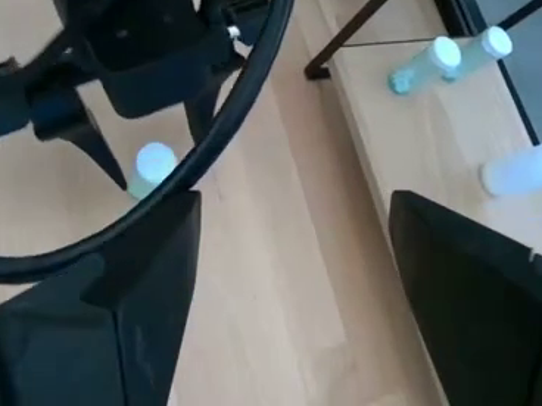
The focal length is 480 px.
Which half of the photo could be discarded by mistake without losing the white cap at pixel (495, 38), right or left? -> left
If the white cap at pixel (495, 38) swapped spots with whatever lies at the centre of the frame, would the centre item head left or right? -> right
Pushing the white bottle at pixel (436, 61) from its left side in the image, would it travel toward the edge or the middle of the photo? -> the edge
